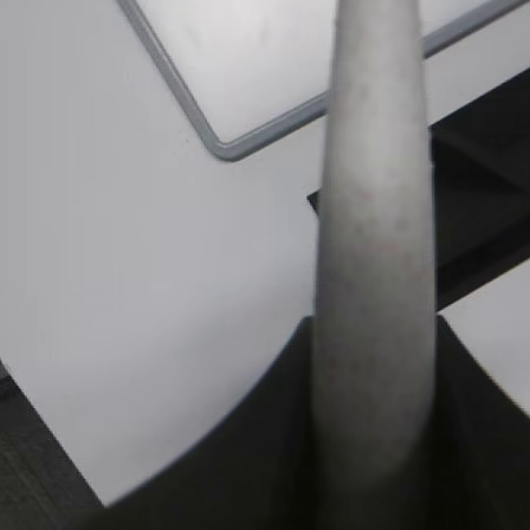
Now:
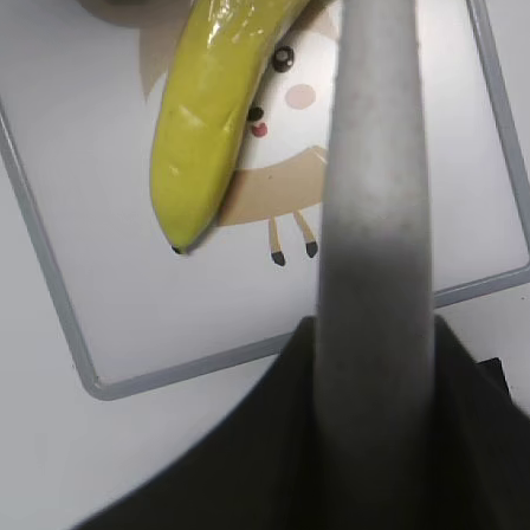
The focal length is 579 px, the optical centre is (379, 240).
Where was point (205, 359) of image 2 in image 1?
[314, 110]
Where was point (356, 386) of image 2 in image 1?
moved
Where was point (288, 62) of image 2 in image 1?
out of view
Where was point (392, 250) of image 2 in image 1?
moved
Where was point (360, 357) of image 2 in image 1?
moved
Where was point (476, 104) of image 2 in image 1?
out of view
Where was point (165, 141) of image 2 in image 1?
out of view
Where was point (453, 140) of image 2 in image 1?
out of view
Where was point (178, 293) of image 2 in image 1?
[281, 52]
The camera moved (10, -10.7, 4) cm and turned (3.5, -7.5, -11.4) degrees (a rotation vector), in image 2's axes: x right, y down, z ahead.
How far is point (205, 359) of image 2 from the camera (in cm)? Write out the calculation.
In image 1: (314, 110)
Lens distortion: small
Corrected for the turn = (314, 110) rotated by (-3.5, 7.5, 11.4) degrees = (413, 144)
Shift in y = 144 − 359 = -215 px
Pixels from centre = 144 − 240 = -96 px
Depth = (focal length × move down − pixels from centre × move ahead) / shift = (579 × (-10.7) − (-96) × 4) / (-215) = (-6195.3 − (-384)) / (-215) = -5811.3 / (-215) = 27.0 cm
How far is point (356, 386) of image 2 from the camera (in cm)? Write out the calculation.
In image 1: it moved, so can't triangulate
Estimated depth ≈ 7.9 cm
